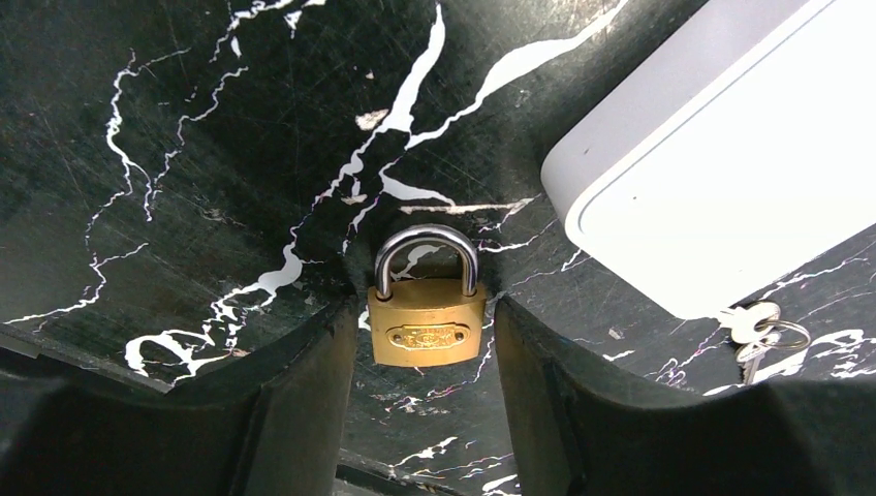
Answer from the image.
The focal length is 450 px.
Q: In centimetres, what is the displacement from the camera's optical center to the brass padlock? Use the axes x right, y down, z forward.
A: (-0.1, 2.0, 13.8)
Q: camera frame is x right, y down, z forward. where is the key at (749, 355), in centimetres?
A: (13.4, 4.3, 18.5)
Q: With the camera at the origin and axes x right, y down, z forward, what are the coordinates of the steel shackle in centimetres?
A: (0.3, -0.5, 12.7)
